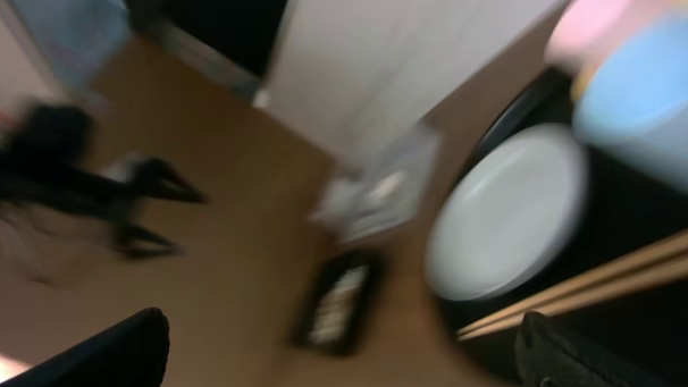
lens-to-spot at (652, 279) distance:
0.225 meters.
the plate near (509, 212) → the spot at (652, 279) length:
0.158 meters.
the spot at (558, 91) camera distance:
0.408 meters.
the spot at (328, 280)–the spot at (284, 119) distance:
0.545 meters.
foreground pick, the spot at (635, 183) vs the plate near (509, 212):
The spot at (635, 183).
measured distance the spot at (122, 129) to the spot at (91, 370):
1.010 meters.
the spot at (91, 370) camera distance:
0.066 meters.
